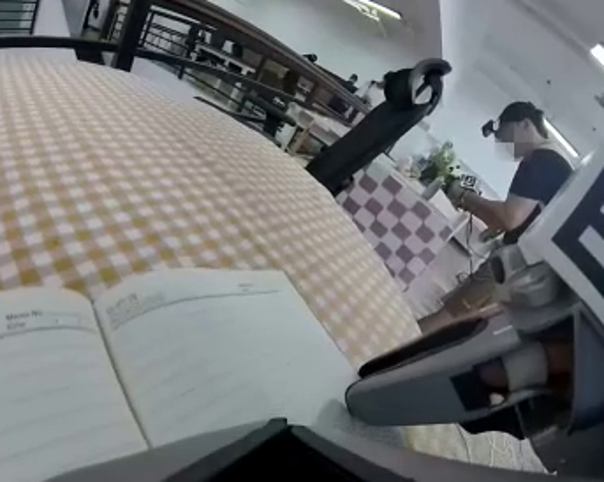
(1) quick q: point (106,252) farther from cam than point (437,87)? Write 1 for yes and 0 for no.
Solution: 0
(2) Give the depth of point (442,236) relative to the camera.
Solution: 123.4 cm
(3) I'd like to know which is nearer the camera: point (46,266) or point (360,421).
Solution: Point (46,266)
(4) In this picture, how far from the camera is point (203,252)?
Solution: 19.3 cm
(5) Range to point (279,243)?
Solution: 25.9 cm
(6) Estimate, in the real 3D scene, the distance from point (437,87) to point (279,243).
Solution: 87.4 cm
